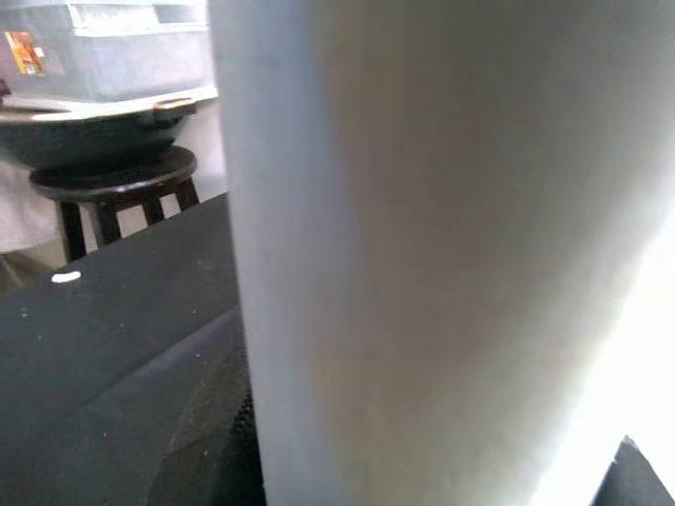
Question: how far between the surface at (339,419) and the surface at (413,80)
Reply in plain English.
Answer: Straight-line distance, the surface at (339,419) to the surface at (413,80): 4.6 cm.

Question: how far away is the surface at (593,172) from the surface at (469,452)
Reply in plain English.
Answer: The direct distance between the surface at (469,452) and the surface at (593,172) works out to 4.1 cm.

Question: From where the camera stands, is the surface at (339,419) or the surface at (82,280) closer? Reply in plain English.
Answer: From the camera's viewpoint, the closer of the surface at (339,419) and the surface at (82,280) is the surface at (339,419).

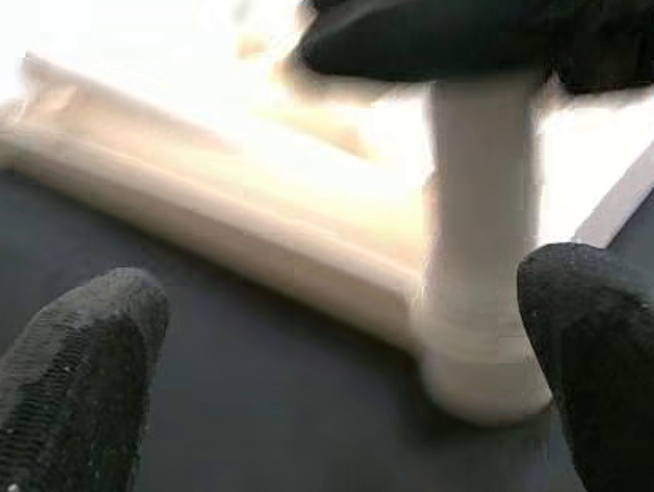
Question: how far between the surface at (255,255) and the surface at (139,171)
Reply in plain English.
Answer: Straight-line distance, the surface at (255,255) to the surface at (139,171): 9.9 cm.

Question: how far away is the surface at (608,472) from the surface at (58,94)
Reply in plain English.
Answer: The direct distance between the surface at (58,94) and the surface at (608,472) works out to 44.6 cm.

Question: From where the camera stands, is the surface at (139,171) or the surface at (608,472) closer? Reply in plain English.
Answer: From the camera's viewpoint, the closer of the surface at (139,171) and the surface at (608,472) is the surface at (608,472).

